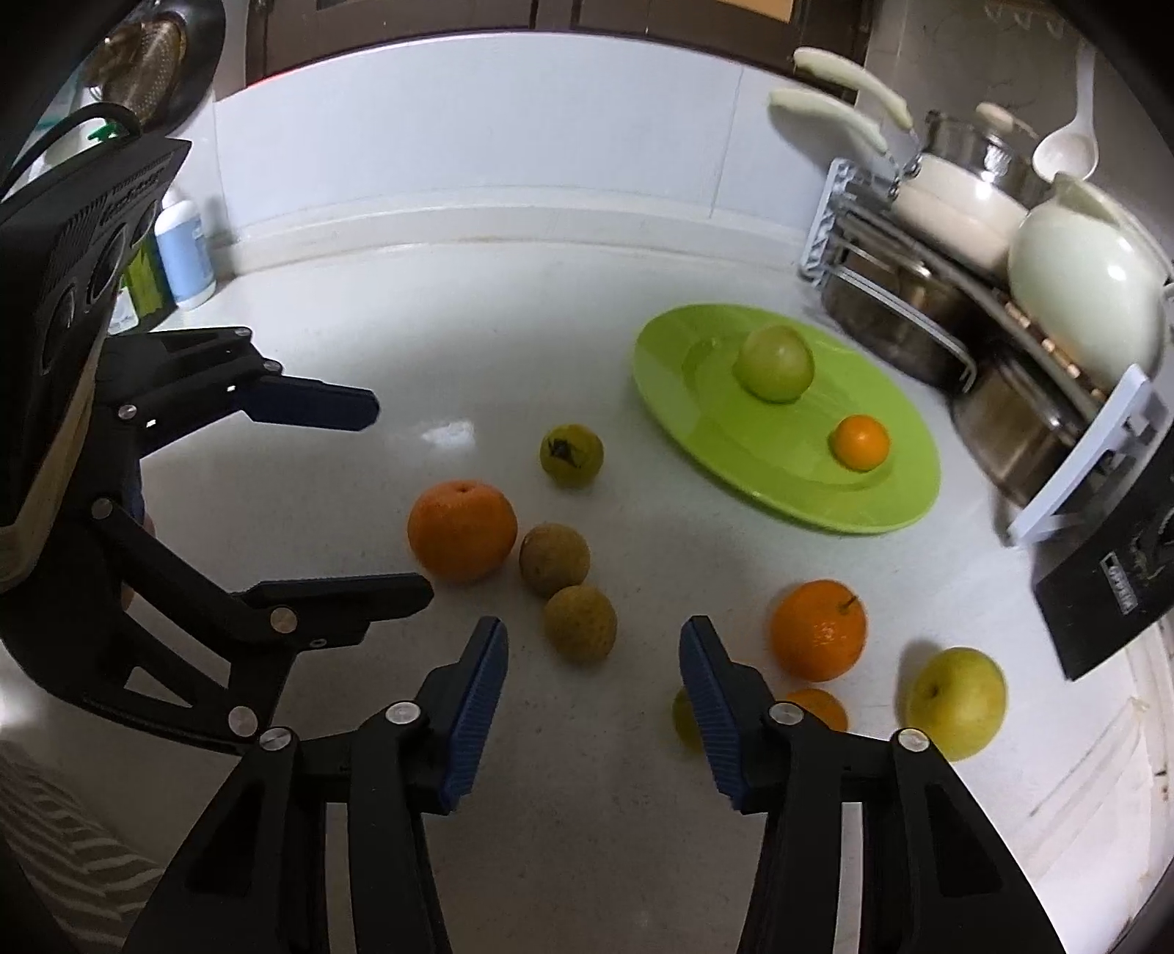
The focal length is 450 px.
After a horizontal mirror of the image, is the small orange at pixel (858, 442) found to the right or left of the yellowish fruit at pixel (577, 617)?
Left.
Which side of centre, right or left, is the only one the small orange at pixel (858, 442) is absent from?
Left.
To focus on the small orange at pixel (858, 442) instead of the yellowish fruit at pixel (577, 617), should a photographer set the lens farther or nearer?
Farther.
